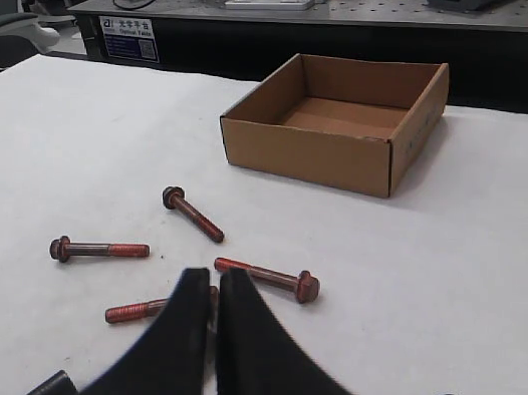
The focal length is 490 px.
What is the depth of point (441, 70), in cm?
42.9
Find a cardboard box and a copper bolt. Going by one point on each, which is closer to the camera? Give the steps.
Cardboard box: at (339, 122), depth ~ 47.8 cm
Copper bolt: at (62, 248), depth ~ 36.5 cm
Depths: 36.5 < 47.8
Closer to the camera: copper bolt
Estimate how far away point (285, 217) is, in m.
0.375
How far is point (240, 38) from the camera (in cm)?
66.3
